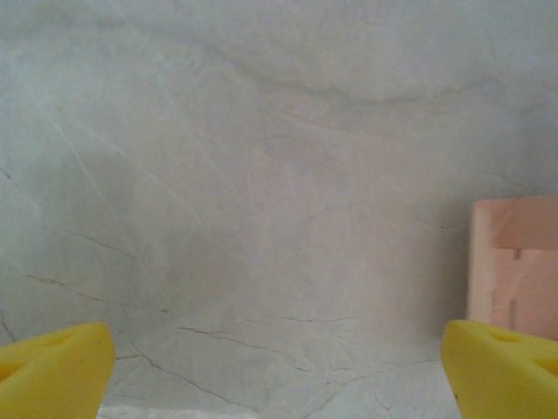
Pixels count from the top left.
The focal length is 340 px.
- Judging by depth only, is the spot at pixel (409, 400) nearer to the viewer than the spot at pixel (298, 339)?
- no
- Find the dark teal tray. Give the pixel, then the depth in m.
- There isn't a dark teal tray in this view.
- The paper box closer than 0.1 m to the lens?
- no
